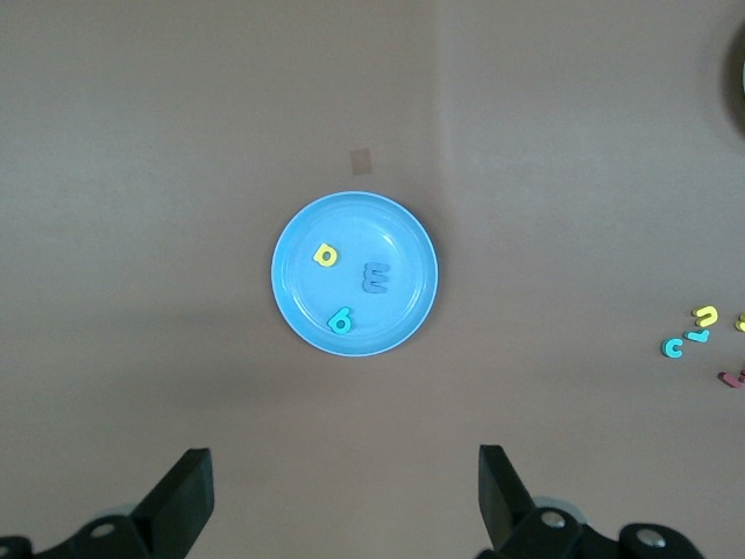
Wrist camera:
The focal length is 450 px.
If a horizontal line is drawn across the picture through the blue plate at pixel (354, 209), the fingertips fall below it.
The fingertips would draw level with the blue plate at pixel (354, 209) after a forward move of 39.0 cm.
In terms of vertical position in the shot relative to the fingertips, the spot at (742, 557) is further down.
